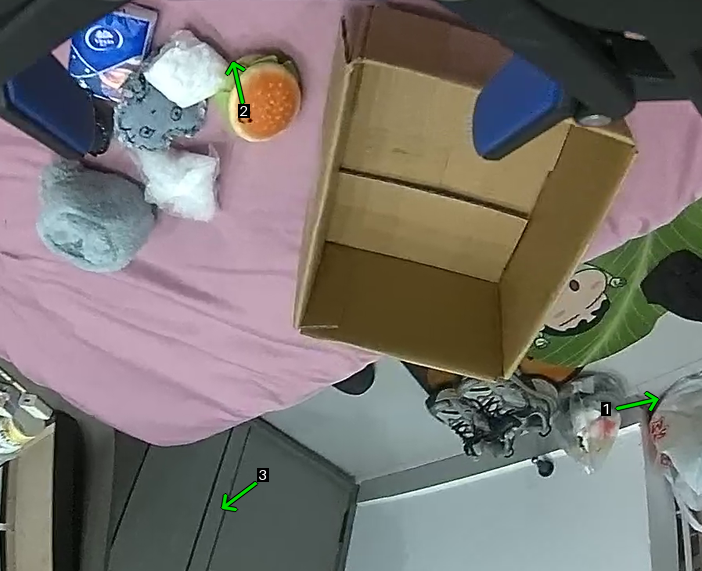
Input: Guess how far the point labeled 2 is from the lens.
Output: Around 351mm.
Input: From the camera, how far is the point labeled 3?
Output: Around 1377mm.
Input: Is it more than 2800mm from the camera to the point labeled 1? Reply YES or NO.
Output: NO.
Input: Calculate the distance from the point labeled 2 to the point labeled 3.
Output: Around 1270mm.
